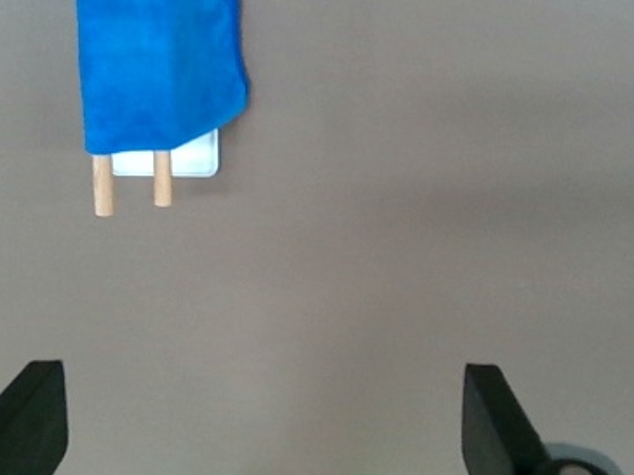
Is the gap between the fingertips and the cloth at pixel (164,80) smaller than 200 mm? no
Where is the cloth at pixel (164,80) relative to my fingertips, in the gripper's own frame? 101 mm to the left; 84 mm up; 370 mm forward
